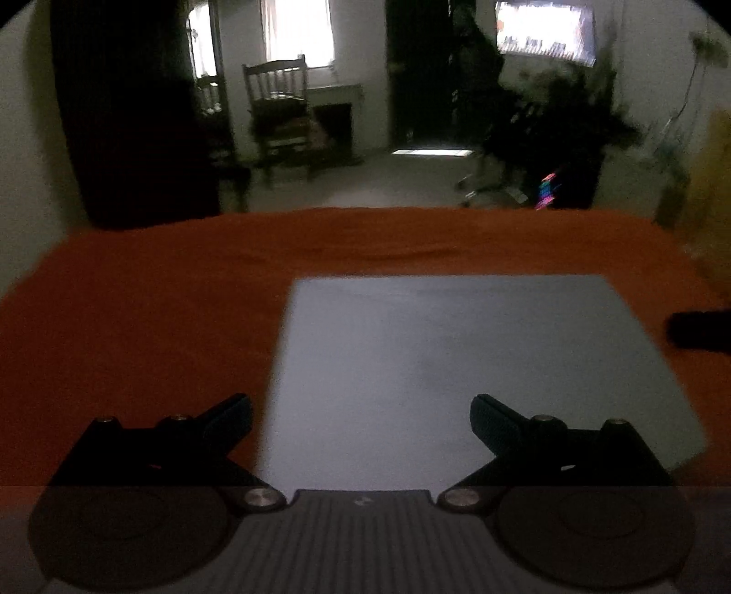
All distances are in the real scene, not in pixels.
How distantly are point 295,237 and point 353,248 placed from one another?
0.424 feet

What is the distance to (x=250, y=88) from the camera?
1732 mm

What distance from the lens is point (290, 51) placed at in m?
2.18

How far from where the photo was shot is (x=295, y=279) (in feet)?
1.85

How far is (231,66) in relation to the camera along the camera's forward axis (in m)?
1.92

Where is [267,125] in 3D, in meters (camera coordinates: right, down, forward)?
(-0.654, -1.278, 1.917)

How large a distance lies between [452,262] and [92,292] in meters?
0.74

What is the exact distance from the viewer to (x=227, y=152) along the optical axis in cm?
145.3

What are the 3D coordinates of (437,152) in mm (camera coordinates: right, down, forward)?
(625, -1465, 2700)

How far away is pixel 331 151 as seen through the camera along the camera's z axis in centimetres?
251.2

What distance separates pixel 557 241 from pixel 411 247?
1.062 ft

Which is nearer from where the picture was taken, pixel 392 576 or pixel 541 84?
pixel 392 576

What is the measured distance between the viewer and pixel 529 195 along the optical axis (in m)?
1.37

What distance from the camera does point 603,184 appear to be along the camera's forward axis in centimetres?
99.5

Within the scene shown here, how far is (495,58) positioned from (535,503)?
1770 mm

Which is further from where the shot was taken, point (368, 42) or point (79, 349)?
point (368, 42)

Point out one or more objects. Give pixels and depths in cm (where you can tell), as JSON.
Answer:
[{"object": "pale grey flat board", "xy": [457, 357]}, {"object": "orange cloth", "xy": [137, 320], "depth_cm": 49.1}]

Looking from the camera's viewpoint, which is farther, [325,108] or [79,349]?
[325,108]
